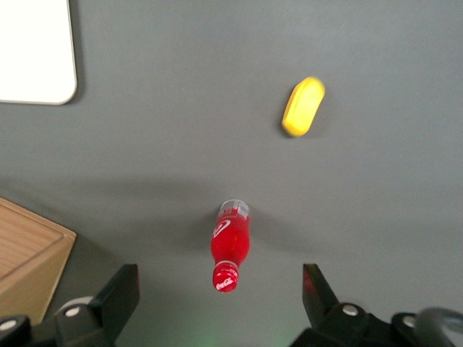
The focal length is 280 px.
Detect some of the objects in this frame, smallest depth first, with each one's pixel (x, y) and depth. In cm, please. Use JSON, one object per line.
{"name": "red bottle", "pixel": [230, 240], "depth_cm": 34.7}
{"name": "yellow block", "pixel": [304, 100], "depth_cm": 38.3}
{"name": "white tray", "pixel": [37, 59], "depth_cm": 41.5}
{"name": "wooden box", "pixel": [35, 250], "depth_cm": 41.6}

